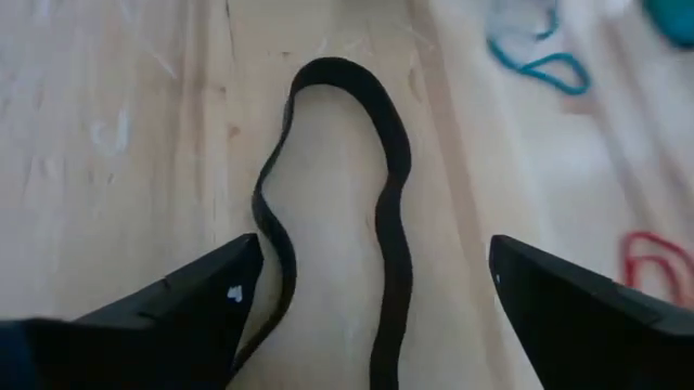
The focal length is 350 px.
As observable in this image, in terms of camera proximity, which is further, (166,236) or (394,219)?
(394,219)

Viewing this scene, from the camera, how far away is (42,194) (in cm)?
9.5

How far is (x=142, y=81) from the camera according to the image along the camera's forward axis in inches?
4.52

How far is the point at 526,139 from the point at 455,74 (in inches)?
1.85

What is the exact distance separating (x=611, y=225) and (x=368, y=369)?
0.144 metres

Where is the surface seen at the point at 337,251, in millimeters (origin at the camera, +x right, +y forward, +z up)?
(-3, 119, -20)

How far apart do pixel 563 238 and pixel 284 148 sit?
5.10 inches

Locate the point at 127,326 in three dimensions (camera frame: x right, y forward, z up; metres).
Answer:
(-0.034, 0.055, -0.021)

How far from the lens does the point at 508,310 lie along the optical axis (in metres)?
0.096

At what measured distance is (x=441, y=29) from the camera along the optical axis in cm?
17.7

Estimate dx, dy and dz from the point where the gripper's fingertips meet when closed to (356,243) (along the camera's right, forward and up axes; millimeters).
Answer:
(-7, 13, 1)

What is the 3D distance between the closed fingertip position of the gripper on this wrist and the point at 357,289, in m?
0.017

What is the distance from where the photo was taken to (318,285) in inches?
4.43

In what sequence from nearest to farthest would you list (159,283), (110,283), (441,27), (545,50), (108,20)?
(159,283)
(110,283)
(108,20)
(441,27)
(545,50)

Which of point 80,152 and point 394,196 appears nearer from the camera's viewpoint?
point 80,152

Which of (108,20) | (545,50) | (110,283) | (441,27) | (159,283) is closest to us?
(159,283)

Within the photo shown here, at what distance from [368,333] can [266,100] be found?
88 mm

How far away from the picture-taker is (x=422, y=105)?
15.5 cm

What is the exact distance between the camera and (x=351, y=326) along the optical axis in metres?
0.112

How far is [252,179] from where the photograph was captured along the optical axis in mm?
117

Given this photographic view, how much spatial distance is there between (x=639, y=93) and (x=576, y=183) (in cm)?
10.8

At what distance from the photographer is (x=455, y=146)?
0.154 meters

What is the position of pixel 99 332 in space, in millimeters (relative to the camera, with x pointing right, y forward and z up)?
(-32, 45, -18)

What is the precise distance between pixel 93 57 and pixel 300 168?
0.075m

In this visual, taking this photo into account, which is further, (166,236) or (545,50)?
(545,50)

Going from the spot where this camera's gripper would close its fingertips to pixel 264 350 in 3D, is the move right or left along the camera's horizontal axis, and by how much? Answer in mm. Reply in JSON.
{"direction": "left", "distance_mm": 34}

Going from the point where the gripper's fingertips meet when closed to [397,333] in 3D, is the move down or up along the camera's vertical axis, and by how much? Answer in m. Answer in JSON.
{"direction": "down", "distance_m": 0.027}
